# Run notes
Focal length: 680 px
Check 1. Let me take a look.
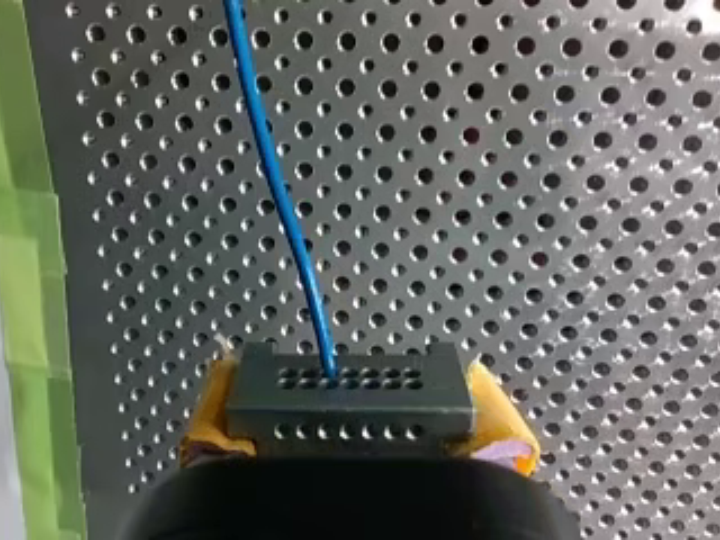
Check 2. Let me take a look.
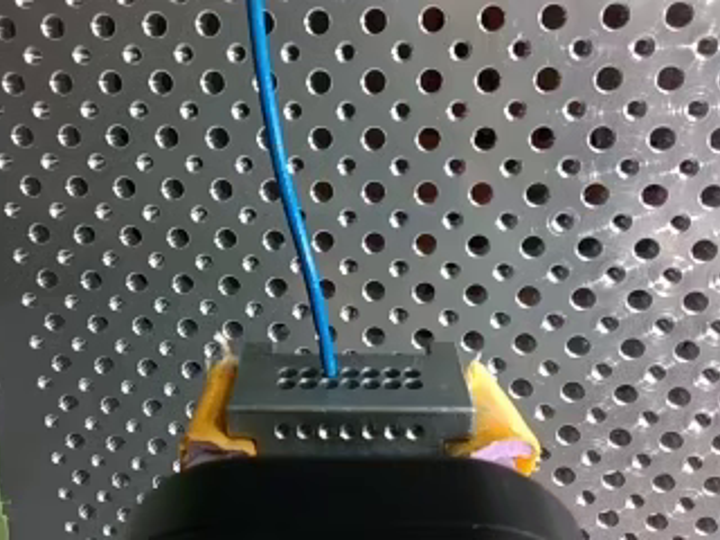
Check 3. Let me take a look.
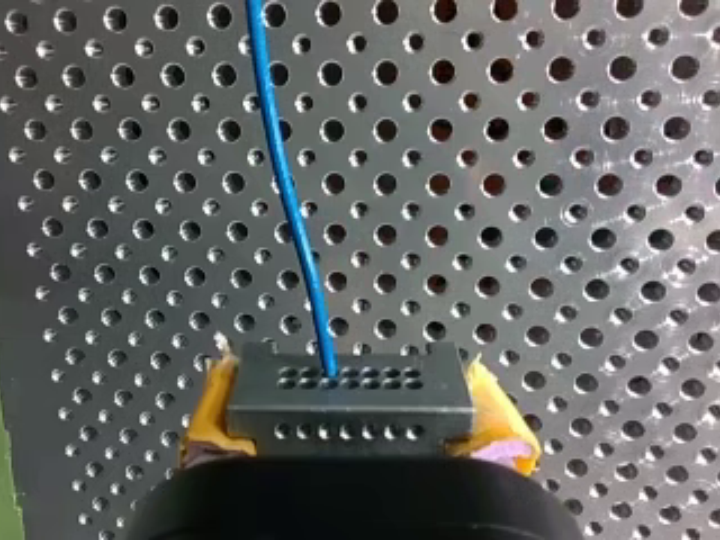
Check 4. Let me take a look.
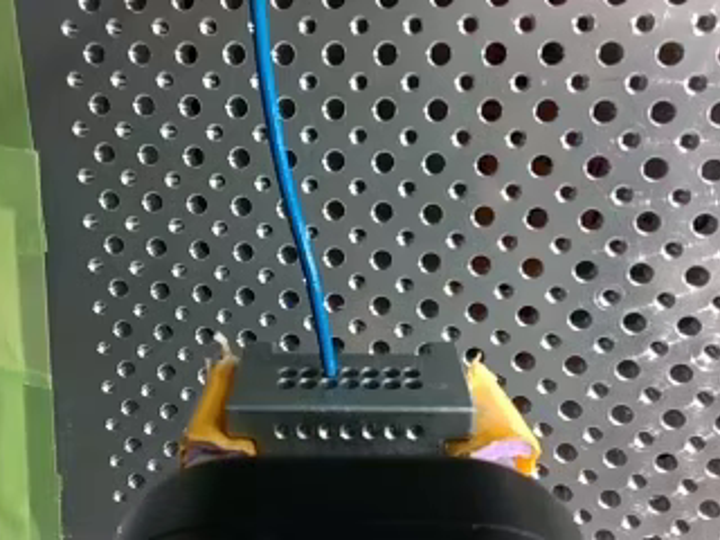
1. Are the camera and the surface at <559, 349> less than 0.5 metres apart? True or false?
true
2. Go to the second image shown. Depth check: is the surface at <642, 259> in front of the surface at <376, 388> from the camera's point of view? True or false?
false
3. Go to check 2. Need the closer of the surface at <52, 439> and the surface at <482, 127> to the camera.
The surface at <482, 127> is in front.
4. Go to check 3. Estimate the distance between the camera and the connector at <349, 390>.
Roughly 0.110 metres from the viewpoint.
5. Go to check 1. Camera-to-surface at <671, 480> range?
Somewhere near 0.393 metres.
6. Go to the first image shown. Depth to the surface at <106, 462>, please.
0.419 metres.
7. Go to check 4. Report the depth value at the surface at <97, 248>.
It's about 0.301 metres away.
